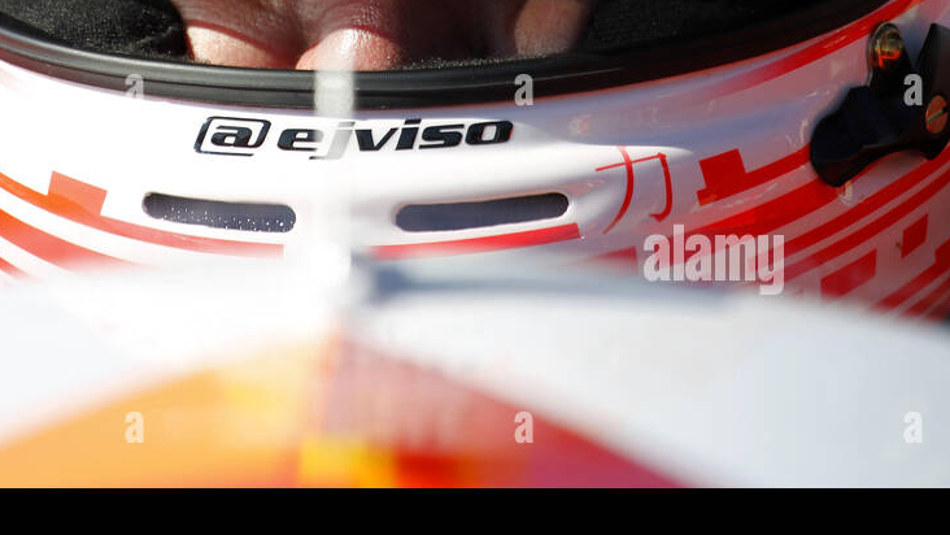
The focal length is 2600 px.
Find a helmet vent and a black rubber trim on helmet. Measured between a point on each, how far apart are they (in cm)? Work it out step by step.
Helmet vent: pixel (480, 212), depth ≈ 51.8 cm
Black rubber trim on helmet: pixel (613, 42), depth ≈ 53.9 cm
Offset in the image plane ≈ 4.4 cm
Depth offset = 53.9 - 51.8 = 2.1 cm
Straight-line distance = √(offset in the image plane² + depth offset²) = √(4.4² + 2.1²) = 4.9 cm
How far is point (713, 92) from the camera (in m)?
0.528
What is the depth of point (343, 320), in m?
0.384
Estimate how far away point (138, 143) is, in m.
0.528
